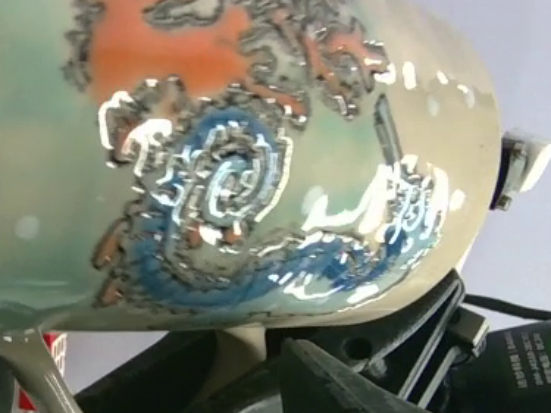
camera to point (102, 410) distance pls 15.4cm
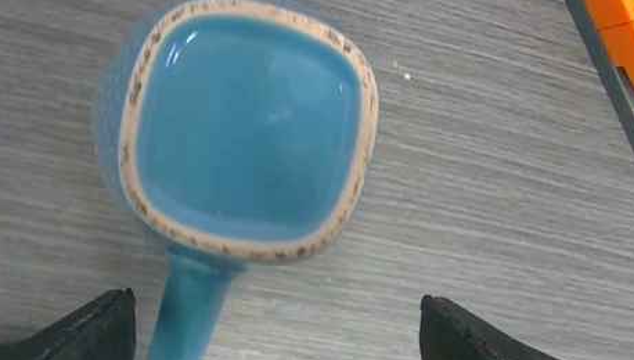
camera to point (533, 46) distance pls 24.0cm
